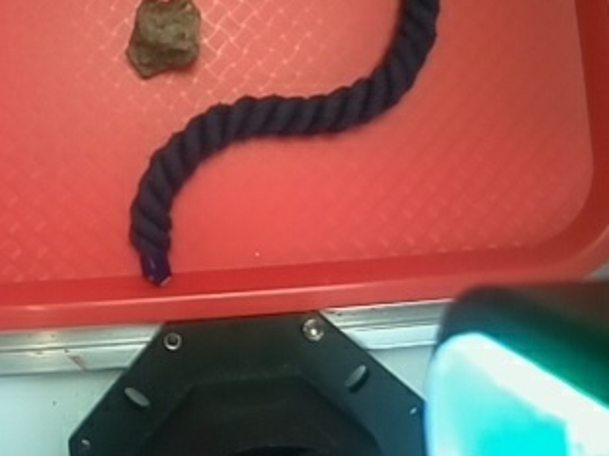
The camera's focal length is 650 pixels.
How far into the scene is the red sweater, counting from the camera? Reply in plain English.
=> I'd need a view that shows the red sweater, and this one doesn't.
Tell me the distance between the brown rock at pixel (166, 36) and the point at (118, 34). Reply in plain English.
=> Around 2.9 centimeters.
